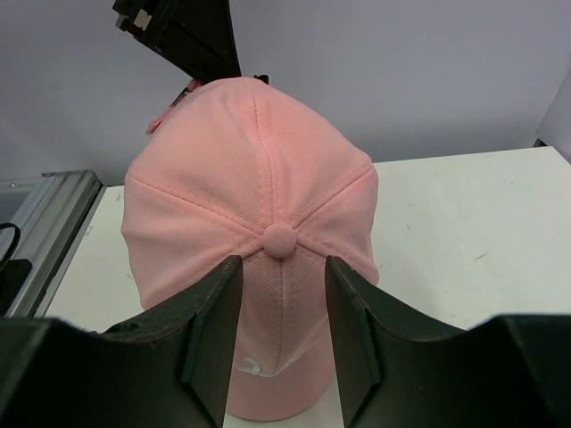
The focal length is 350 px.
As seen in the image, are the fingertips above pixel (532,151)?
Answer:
No
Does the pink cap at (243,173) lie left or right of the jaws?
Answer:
Left
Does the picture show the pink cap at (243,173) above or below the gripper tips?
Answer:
Above
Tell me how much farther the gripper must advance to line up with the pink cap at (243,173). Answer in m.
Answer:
0.034 metres
